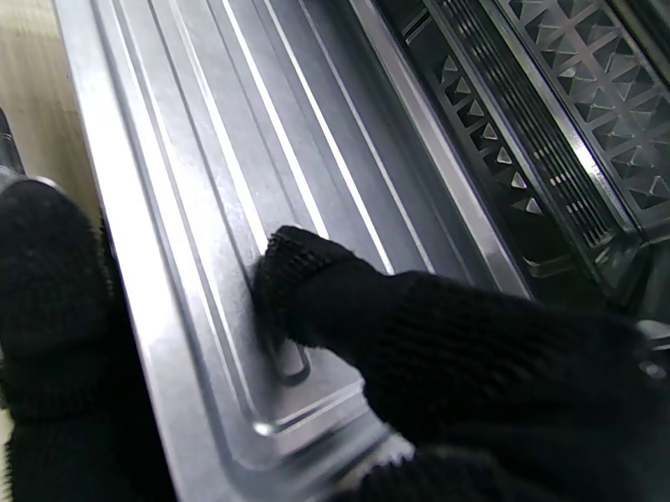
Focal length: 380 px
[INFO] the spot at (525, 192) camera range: 25.7 cm
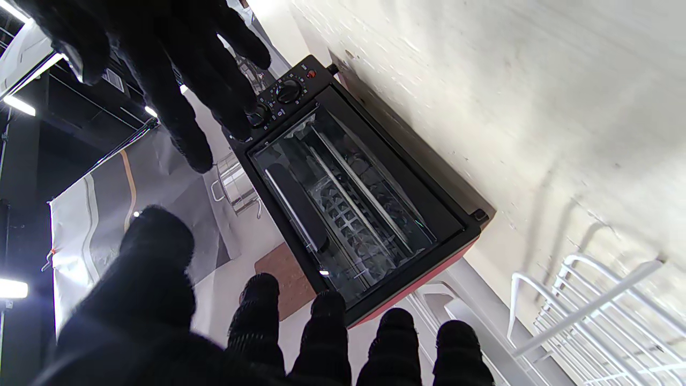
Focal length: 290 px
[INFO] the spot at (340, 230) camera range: 32.2 cm
